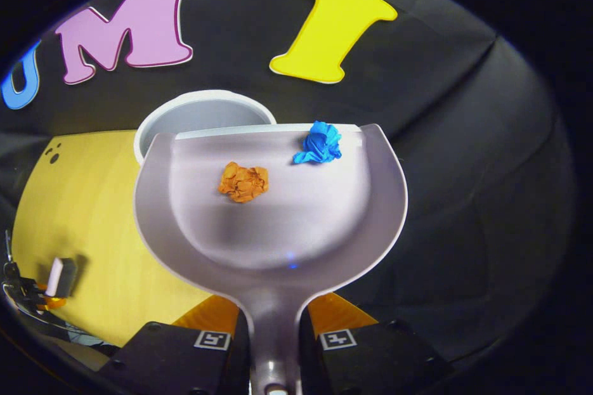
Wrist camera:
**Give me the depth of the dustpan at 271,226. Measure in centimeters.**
I'd say 16.0 cm.

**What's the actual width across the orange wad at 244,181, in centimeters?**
Around 4.1 cm, I'd say.

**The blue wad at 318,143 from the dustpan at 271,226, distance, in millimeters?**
It comes to 88 mm.

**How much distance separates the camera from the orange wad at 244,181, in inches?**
I'd say 6.3 in.

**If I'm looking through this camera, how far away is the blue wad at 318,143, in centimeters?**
Close to 16.6 cm.

